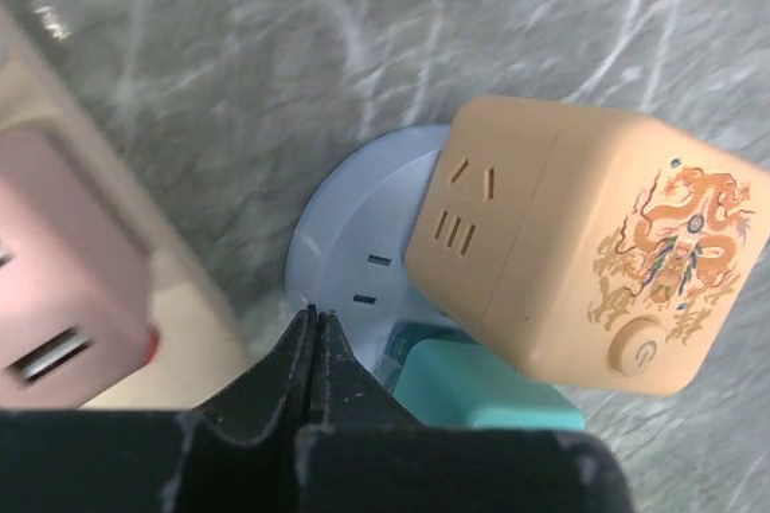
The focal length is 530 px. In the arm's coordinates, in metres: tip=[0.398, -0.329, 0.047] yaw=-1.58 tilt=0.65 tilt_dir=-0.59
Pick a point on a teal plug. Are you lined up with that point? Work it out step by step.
Teal plug: pixel (454, 384)
Where the gripper would land if lowered straight down: (294, 291)
Offset right in the image ≈ 0.025 m
Offset up in the image ≈ -0.007 m
Image right, in the arm's axes = (cos(yaw), sin(yaw)) = (cos(-1.58), sin(-1.58)) = (-0.009, -1.000)
Image up, in the arm's axes = (-sin(yaw), cos(yaw)) = (1.000, -0.009)
Move = offset right * image right + offset up * image up = 0.025 * (-0.009, -1.000) + (-0.007) * (1.000, -0.009) = (-0.007, -0.025) m
Goal = tip + move = (0.398, -0.329) + (-0.007, -0.025) = (0.391, -0.354) m
Distance to move = sqrt((-0.007)^2 + (-0.025)^2) = 0.026 m
Lined up (within 0.02 m)? 0.026 >= 0.02, so no
